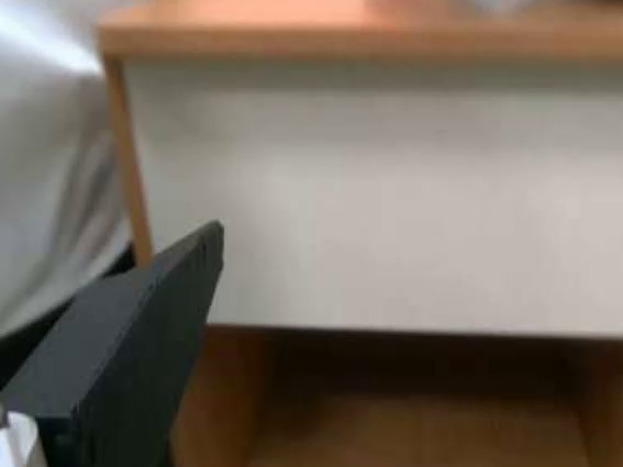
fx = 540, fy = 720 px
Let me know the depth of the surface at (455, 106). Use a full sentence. Measured from the camera, the surface at (455, 106) is 306 millimetres away.
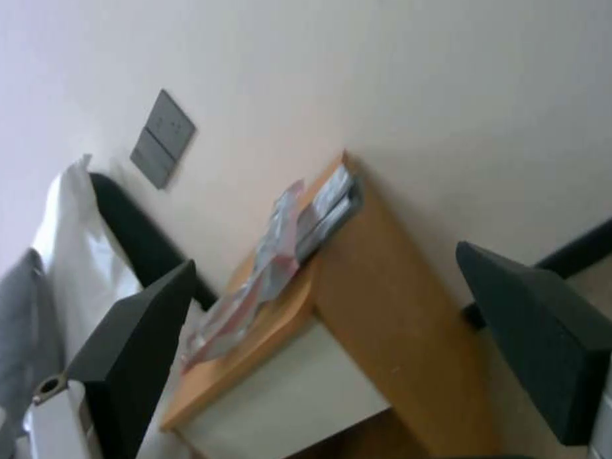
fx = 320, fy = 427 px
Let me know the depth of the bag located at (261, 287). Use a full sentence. Measured from the camera, the bag located at (261, 287) is 382 millimetres away.
